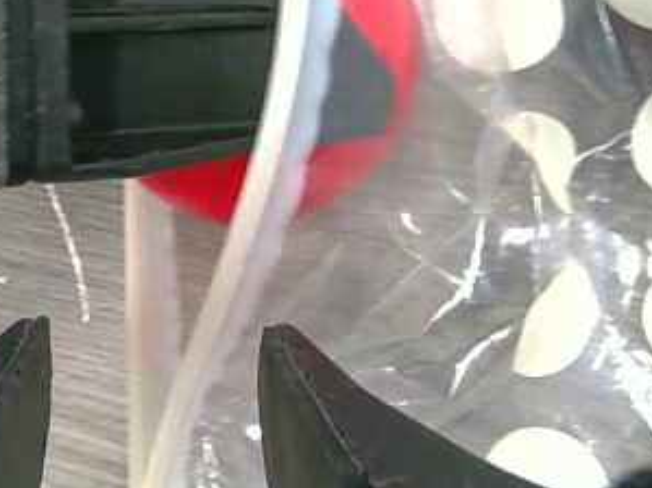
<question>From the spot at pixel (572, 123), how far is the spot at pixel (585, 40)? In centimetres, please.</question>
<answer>About 2.0 cm.</answer>
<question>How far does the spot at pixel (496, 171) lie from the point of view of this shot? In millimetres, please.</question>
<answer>About 235 mm.</answer>
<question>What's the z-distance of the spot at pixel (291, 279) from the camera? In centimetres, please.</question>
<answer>About 24.2 cm.</answer>
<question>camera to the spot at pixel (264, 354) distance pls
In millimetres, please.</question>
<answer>About 134 mm.</answer>
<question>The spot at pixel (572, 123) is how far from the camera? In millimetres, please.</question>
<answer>About 226 mm.</answer>
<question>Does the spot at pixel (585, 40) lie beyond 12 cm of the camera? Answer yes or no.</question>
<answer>Yes.</answer>
